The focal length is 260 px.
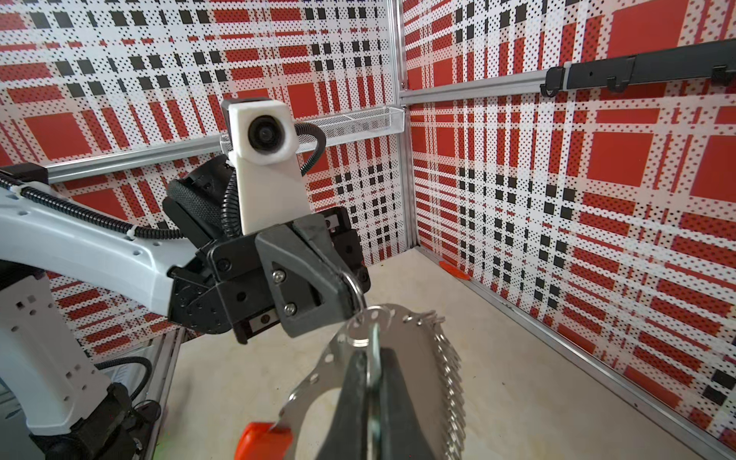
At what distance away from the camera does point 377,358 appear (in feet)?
0.28

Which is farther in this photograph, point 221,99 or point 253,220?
point 221,99

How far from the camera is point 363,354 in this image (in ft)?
0.29

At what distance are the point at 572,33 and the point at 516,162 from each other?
20.7cm

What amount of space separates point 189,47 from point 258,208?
59.5 cm

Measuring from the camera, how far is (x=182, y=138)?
1.913ft

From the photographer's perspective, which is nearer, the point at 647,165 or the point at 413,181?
the point at 647,165

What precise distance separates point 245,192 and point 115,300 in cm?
72.5

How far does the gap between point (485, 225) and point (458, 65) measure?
14.07 inches

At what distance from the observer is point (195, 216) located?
22.2 cm

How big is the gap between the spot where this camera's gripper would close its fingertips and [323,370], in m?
0.03

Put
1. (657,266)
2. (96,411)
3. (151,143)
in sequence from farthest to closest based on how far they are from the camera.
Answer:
(151,143) > (657,266) > (96,411)

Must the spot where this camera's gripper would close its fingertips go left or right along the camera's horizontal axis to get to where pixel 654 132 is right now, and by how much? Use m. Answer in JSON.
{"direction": "right", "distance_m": 0.374}

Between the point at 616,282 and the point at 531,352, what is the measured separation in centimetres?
18.5

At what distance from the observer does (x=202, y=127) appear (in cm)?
59.3

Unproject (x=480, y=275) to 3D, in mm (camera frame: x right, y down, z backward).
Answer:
(306, 131, -725)

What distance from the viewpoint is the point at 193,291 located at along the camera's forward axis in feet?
0.83

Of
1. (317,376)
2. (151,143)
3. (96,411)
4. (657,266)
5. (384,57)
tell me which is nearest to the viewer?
(317,376)

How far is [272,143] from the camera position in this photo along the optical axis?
160mm

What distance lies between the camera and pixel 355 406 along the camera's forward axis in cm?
6.8

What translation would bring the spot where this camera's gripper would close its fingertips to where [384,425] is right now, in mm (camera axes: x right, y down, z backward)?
(4, -5, 31)

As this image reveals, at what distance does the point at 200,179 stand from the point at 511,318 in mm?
638

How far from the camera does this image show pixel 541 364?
478 millimetres

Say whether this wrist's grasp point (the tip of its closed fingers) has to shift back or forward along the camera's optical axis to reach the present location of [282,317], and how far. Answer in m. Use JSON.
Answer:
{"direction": "forward", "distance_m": 0.072}

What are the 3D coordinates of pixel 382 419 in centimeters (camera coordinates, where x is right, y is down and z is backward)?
(0.3, 4.7, -6.6)

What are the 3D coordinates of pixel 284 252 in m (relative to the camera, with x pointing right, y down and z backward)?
(-0.049, 0.015, -0.144)

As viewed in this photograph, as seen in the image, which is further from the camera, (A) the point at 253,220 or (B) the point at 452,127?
(B) the point at 452,127
